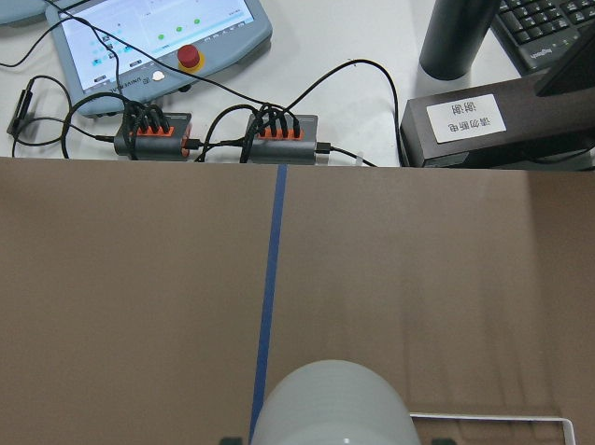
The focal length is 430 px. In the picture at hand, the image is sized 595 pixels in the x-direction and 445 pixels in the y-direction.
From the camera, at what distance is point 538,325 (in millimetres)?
393

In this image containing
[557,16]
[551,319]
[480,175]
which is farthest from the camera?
[557,16]

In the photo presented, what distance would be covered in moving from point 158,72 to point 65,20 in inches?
7.25

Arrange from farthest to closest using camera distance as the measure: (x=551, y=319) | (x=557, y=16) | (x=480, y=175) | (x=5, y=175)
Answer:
(x=557, y=16) > (x=5, y=175) > (x=480, y=175) > (x=551, y=319)

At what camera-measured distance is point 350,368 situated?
196mm

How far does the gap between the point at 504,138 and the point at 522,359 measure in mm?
242

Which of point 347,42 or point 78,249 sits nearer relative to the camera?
point 78,249

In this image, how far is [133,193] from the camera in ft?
1.530

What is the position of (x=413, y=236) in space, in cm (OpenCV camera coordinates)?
(11.5, 1.4, 42.7)

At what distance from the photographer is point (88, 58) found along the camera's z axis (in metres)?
0.620

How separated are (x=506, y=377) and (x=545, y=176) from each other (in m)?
0.201

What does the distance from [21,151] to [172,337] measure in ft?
1.285

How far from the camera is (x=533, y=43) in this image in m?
0.575

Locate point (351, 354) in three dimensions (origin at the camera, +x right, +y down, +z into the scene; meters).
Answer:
(0.050, 0.122, 0.399)

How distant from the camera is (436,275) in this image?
414 mm

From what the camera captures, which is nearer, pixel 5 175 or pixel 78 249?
pixel 78 249

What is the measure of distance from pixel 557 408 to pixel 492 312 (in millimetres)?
93

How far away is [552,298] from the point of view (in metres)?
0.399

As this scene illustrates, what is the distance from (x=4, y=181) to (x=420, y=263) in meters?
0.461

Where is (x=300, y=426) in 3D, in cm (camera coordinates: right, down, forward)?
(0.1, 7.7, 16.3)

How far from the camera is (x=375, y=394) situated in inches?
7.05

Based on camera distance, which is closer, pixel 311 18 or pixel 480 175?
pixel 480 175

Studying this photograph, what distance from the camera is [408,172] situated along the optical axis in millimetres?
447
